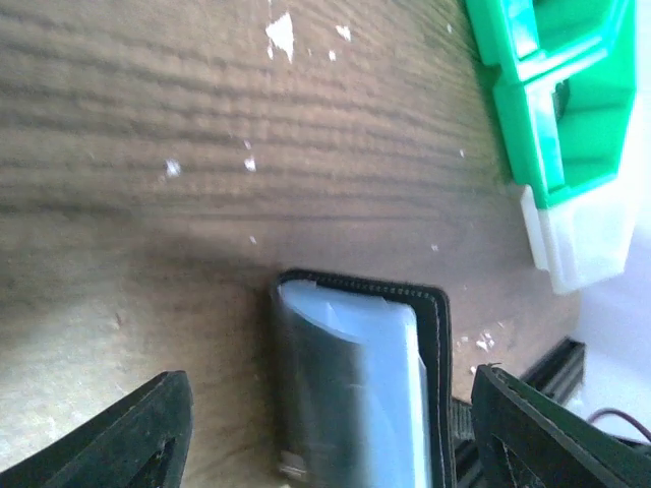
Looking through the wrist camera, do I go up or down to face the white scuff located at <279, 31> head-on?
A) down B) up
B)

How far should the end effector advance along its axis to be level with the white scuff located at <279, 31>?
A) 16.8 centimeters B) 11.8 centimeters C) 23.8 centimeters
B)

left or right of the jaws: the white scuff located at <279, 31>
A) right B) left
B)

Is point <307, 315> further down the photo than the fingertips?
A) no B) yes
A)

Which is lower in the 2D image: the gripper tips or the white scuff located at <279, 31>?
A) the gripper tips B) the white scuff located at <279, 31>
A)

